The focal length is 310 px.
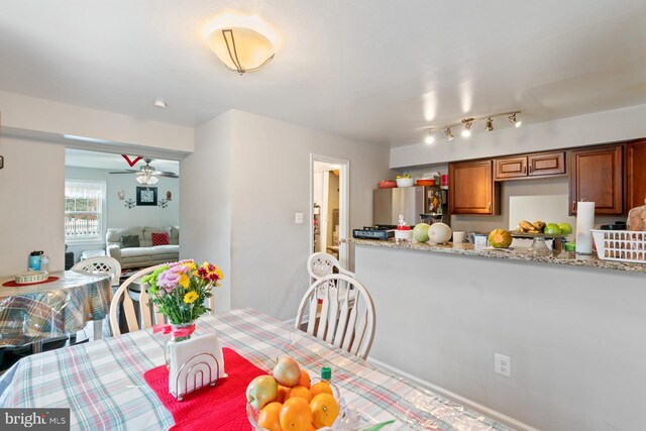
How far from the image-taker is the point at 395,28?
66.4 inches

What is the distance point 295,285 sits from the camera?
3.56 meters

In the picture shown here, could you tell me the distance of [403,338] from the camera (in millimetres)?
2377

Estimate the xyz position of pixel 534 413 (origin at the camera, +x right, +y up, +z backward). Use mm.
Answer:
(1210, -1132, -1746)

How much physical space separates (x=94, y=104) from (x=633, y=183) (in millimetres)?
5138

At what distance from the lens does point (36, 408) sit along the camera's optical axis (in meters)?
0.90

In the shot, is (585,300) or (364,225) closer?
(585,300)

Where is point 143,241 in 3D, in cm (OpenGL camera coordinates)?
(-430, -63, -732)

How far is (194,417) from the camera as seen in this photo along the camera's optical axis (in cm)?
87

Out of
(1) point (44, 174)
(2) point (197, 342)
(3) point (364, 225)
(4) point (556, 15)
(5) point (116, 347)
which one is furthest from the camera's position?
(3) point (364, 225)

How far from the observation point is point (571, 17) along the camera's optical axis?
158cm

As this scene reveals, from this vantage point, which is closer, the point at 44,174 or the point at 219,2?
the point at 219,2

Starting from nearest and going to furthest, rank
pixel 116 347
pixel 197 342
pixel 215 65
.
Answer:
pixel 197 342, pixel 116 347, pixel 215 65

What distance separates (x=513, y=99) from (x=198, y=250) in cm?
356

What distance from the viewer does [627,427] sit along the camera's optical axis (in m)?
1.48

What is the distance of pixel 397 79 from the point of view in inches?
91.0

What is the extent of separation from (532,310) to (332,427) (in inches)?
63.8

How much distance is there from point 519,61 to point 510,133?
1769mm

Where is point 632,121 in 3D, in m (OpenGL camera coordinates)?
(2.88, 0.88, -2.85)

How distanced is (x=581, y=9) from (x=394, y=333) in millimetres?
2282

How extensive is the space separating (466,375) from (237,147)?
272 cm

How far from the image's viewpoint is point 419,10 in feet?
5.03

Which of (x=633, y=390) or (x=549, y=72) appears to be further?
(x=549, y=72)
